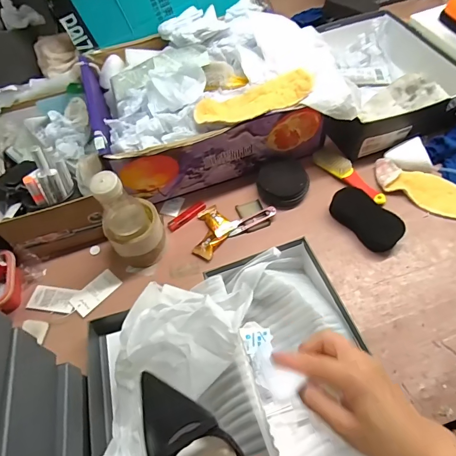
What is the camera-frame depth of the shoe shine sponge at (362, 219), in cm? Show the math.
Edges: (336, 192), (396, 244)
Actual span across the view ≈ 13.4 cm
Span in pixels = √((396 − 336)² + (244 − 192)²) = 79 px
Focal length ≈ 370 px
Distance = focal length × actual span ÷ span in pixels = 370 × 13.4 ÷ 79 = 62.8 cm
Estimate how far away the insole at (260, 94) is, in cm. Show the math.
Edges: (194, 119), (313, 81)
Actual span across the view ≈ 20.6 cm
Span in pixels = √((313 − 194)² + (119 − 81)²) = 125 px
Distance = focal length × actual span ÷ span in pixels = 370 × 20.6 ÷ 125 = 61.0 cm
